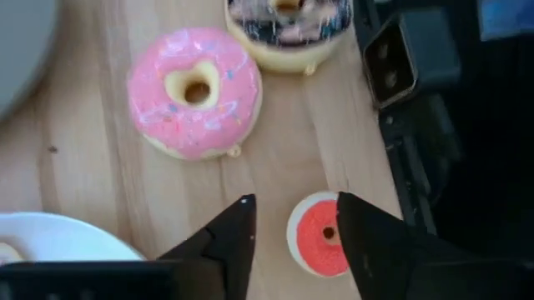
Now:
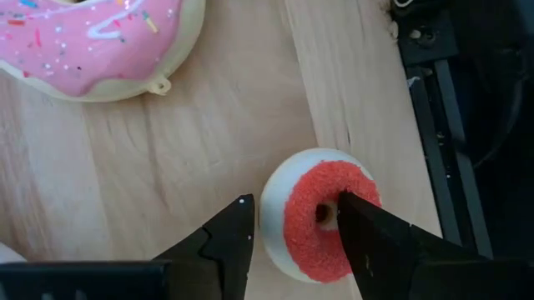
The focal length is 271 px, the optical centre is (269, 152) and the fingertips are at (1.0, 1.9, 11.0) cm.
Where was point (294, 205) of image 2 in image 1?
[304, 225]
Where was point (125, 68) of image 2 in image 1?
[220, 143]
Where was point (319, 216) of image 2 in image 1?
[326, 234]
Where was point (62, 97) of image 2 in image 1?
[179, 157]
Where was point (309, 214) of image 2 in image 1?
[316, 231]
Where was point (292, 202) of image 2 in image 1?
[302, 223]
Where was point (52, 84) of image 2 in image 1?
[180, 152]
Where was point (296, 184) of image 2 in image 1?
[307, 212]
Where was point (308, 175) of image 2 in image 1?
[316, 207]
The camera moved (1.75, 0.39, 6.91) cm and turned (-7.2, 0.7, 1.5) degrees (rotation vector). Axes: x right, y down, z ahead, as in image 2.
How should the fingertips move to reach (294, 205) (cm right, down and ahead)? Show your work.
Same point in image 1: (304, 225)
Lens distortion: small
Without the rotation = (304, 225) rotated by (7.2, -0.7, -1.5) degrees = (301, 189)
Parallax in y = 189 − 205 = -16 px
Pixels from centre = 189 − 152 = 37 px
Depth = (focal length × move down − pixels from centre × move ahead) / parallax = (271 × 0.39 − 37 × 6.91) / (-16) = (105.69 − 255.67) / (-16) = -149.98 / (-16) = 9.4 cm
Right of the camera = (x − centre x) × depth / focal length = (294 − 269) × 9.4 / 271 = 0.9 cm
Down from the camera = (y − centre y) × depth / focal length = (205 − 152) × 9.4 / 271 = 1.8 cm
From the fingertips = (right, down, depth) − fingertips = (0.9, 1.8, 9.4) − (1.0, 1.9, 11.0) = (-0.1, -0.1, -1.6) cm
If I closed now, would that point be between the fingertips? yes
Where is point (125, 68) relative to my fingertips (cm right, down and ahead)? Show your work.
Same point in image 1: (220, 143)
Lens distortion: small
Without the rotation = (220, 143) rotated by (7.2, -0.7, -1.5) degrees = (215, 110)
Parallax in x = 215 − 125 = 90 px
Pixels from centre = 215 − 269 = -54 px
Depth = (focal length × move right − pixels from centre × move ahead) / parallax = (271 × 1.75 − (-54) × 6.91) / 90 = (474.25 − (-373.14)) / 90 = 847.39 / 90 = 9.4 cm
Right of the camera = (x − centre x) × depth / focal length = (125 − 269) × 9.4 / 271 = -5.0 cm
Down from the camera = (y − centre y) × depth / focal length = (68 − 152) × 9.4 / 271 = -2.9 cm
From the fingertips = (right, down, depth) − fingertips = (-5.0, -2.9, 9.4) − (1.0, 1.9, 11.0) = (-6.0, -4.8, -1.6) cm
If I closed now, would that point be between the fingertips? no
